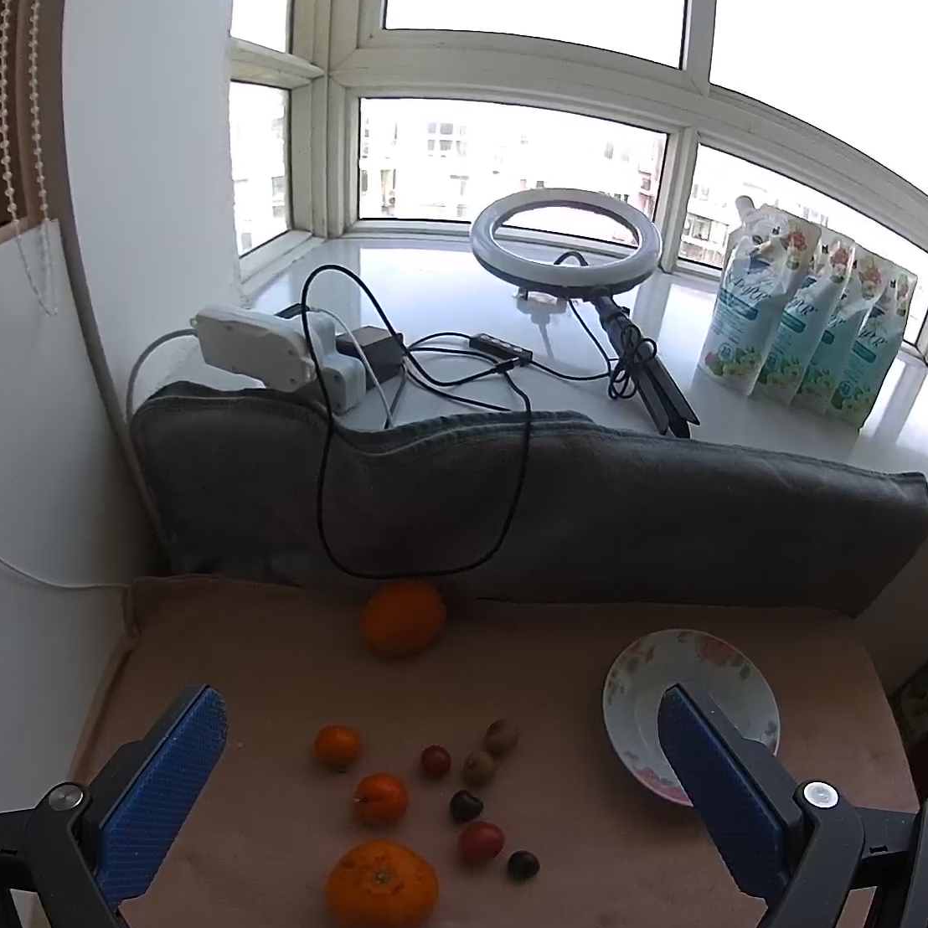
Would the mandarin @ (380, 887) need a longer hook than the large orange @ (404, 619) to pull it in to the camera? Answer: No.
Imagine wiping the image blank with a sideways stroke beginning at the left border. Does the grey cushion @ (621, 517) vanish ahead of the centre point? Answer: No.
If you covered the left half of this photo with your hand, would most of the grey cushion @ (621, 517) still be visible? Answer: Yes.
Does the mandarin @ (380, 887) fail to be nearer the lens than the large orange @ (404, 619)? Answer: No.
